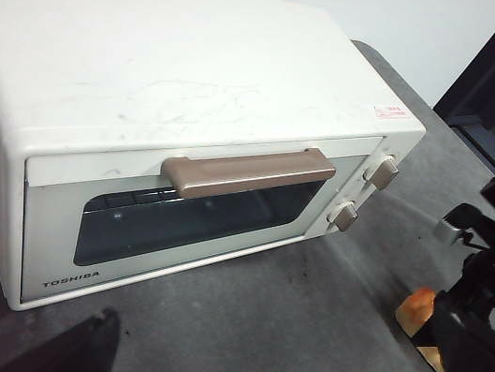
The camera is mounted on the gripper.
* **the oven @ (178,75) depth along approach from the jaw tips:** 21 centimeters
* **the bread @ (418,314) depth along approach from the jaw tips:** 33 centimeters
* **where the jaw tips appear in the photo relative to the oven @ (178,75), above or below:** below
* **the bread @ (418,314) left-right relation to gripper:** right
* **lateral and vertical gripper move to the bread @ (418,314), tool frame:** 17 centimeters right, then 22 centimeters down
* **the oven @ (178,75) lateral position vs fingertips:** 7 centimeters left
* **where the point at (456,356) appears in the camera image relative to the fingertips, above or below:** below
